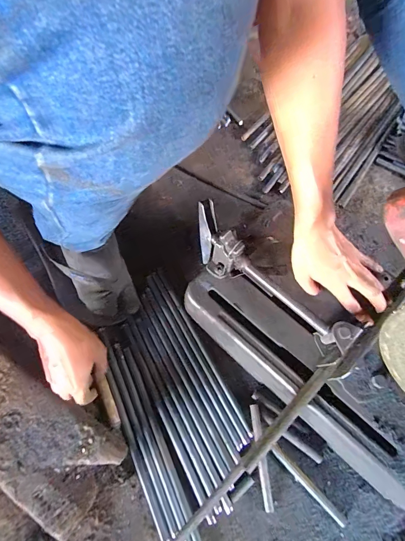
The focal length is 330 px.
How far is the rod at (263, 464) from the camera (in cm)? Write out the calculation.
Edge pixels: (253, 404), (269, 513)
Real size ≈ 16.0 cm
Size in pixels = √((269 - 253)² + (513 - 404)²) = 110 px
Depth = focal length · real size / size in pixels = 330 · 16.0 / 110 = 48.0 cm
